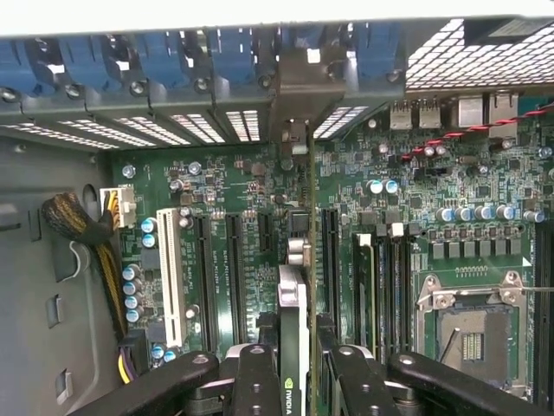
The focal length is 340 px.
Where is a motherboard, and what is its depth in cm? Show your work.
Position in the image: (426, 223)
Endpoints: (136, 221), (533, 256)
Size in pixels = sqrt((533 - 136)**2 + (256 - 221)**2) = 399 px
Physical size ~ 26.7 cm
Depth = focal length * physical size / size in pixels = 340 * 26.7 / 399 = 22.8 cm
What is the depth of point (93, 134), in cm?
15.4
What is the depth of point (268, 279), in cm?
22.6
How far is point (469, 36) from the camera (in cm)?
9.2
